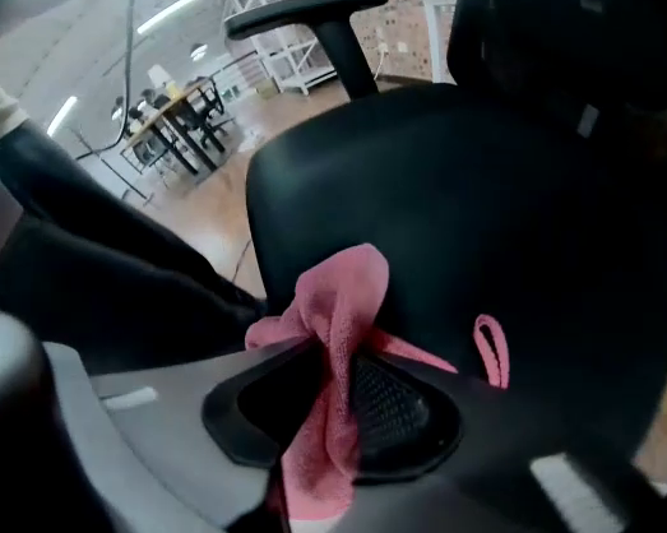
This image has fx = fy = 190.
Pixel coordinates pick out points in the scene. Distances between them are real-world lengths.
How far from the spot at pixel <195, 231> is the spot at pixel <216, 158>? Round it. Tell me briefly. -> About 3 feet, straight-line.
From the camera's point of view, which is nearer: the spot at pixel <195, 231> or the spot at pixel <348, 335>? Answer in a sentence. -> The closer one is the spot at pixel <348, 335>.
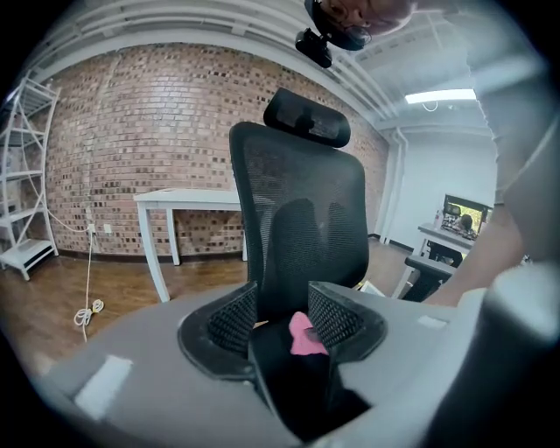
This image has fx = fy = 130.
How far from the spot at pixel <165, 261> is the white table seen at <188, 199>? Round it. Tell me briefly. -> About 3 feet, straight-line.
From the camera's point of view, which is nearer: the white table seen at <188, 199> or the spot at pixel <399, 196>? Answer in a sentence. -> The closer one is the white table seen at <188, 199>.
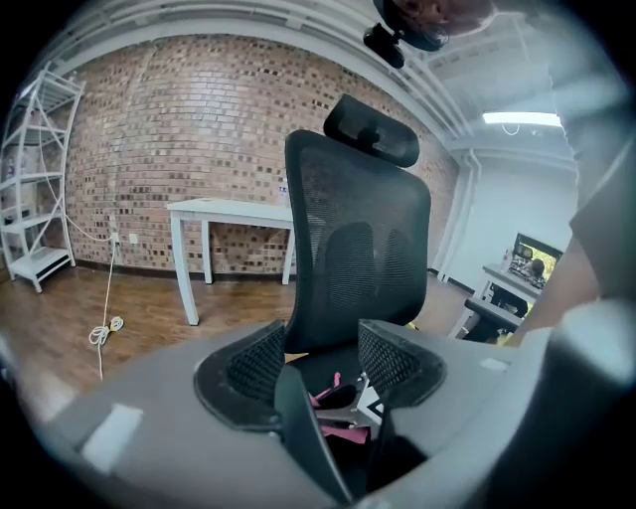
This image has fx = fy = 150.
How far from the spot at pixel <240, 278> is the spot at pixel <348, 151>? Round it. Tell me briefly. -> About 4 feet, straight-line.
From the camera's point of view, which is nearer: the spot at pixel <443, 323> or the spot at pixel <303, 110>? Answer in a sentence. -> The closer one is the spot at pixel <303, 110>.
